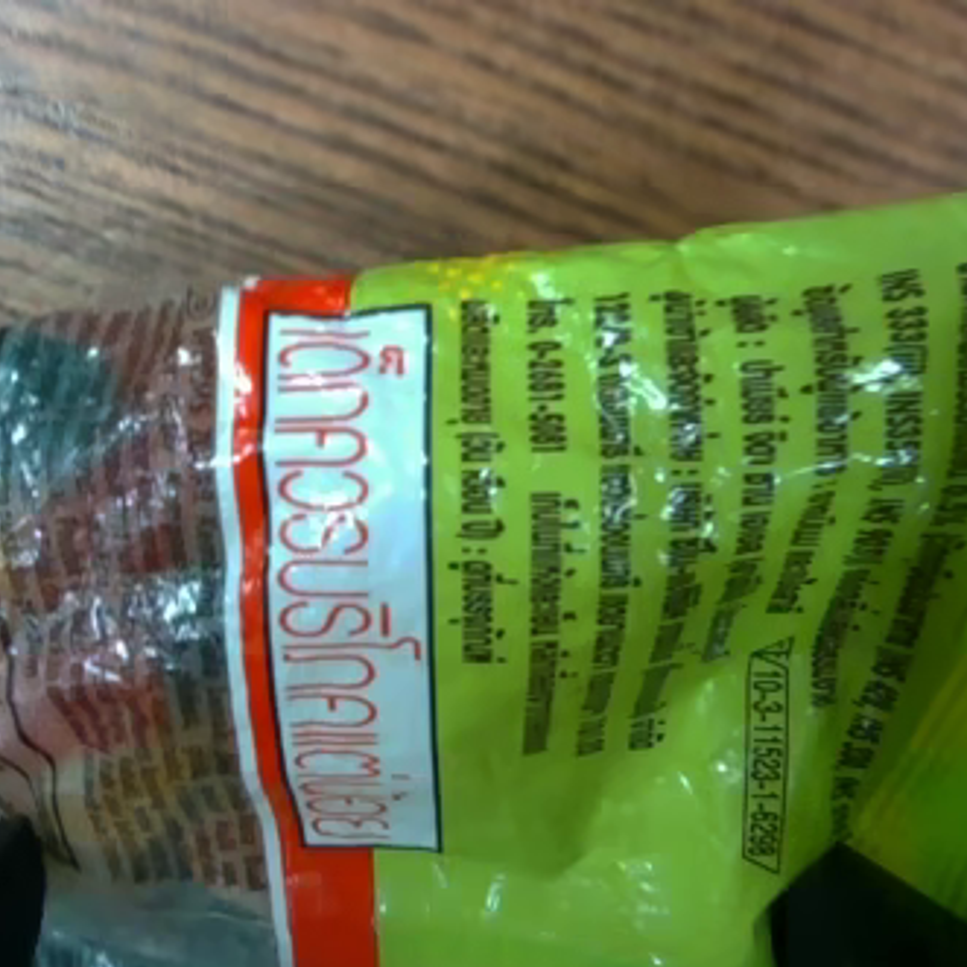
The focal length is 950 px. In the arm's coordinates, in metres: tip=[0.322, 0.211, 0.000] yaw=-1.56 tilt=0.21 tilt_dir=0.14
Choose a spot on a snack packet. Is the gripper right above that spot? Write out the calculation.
Snack packet: pixel (457, 597)
Spot straight below the gripper: (404, 871)
Gap right in the picture ≈ 0.004 m
Gap up in the picture ≈ 0.034 m
Picture right, in the arm's axes = (cos(yaw), sin(yaw)) = (cos(-1.56), sin(-1.56)) = (0.011, -1.000)
Picture up, in the arm's axes = (-sin(yaw), cos(yaw)) = (1.000, 0.011)
Move = gap right * picture right + gap up * picture up = 0.004 * (0.011, -1.000) + 0.034 * (1.000, 0.011) = (0.034, -0.004) m
Goal = tip + move = (0.322, 0.211) + (0.034, -0.004) = (0.356, 0.207) m
Length of the move = sqrt(0.034^2 + (-0.004)^2) = 0.034 m
Lined up (within 0.02 m)? 0.034 >= 0.02, so no
